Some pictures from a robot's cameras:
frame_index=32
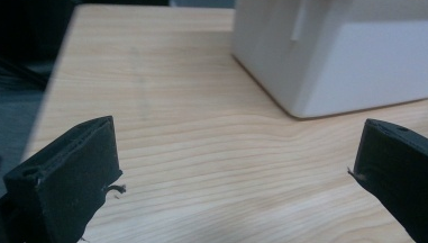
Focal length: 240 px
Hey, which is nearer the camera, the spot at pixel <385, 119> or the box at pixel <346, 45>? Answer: The box at pixel <346, 45>
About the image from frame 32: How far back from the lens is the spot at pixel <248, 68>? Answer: 28.2 centimeters
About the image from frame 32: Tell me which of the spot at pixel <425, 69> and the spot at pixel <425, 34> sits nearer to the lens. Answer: The spot at pixel <425, 34>
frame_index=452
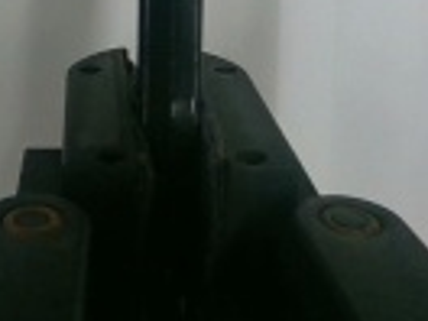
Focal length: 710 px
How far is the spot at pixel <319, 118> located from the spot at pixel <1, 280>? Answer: 24.0 centimeters
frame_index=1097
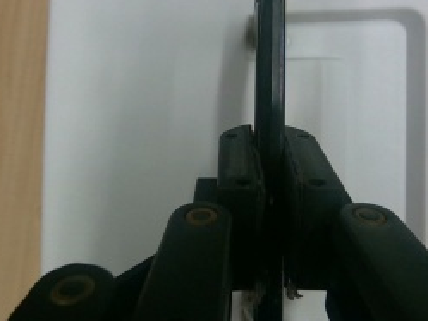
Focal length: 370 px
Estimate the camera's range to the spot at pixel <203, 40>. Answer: 29.5 centimeters
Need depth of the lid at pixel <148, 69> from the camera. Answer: 30.7 centimeters
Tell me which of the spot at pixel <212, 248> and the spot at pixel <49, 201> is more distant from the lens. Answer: The spot at pixel <49, 201>
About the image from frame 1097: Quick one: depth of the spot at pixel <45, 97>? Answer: 32.9 centimeters
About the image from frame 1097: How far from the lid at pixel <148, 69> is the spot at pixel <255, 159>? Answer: 23.3 centimeters
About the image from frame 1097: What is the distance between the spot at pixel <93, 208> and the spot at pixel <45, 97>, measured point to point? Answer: 10.7 centimeters
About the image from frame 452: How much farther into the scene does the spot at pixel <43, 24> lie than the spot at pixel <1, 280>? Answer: 23.7 centimeters
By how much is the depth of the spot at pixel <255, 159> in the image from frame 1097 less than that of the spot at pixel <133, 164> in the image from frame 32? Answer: 7.3 centimeters
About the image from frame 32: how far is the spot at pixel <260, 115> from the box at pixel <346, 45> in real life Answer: 9.0 centimeters
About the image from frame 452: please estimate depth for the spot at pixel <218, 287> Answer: 8.3 centimeters
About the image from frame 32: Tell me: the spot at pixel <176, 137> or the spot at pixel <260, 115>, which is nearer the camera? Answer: The spot at pixel <176, 137>
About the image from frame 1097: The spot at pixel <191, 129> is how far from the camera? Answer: 29.9 centimeters
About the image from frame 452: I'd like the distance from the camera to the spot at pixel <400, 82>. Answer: 30.6 centimeters
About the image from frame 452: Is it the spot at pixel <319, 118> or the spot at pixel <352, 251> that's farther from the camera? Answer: The spot at pixel <319, 118>
